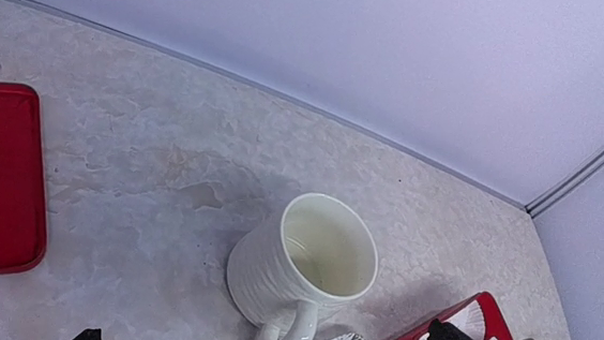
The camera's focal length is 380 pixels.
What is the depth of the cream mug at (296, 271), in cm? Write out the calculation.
Actual span ≈ 12.3 cm
Edge pixels: (247, 318), (357, 214)
Span in pixels = sqrt((357 - 247)^2 + (318 - 214)^2) = 151 px
Distance = focal length * actual span / span in pixels = 380 * 12.3 / 151 = 31.0 cm
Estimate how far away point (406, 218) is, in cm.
48.3
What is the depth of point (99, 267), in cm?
26.3
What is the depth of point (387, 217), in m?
0.463
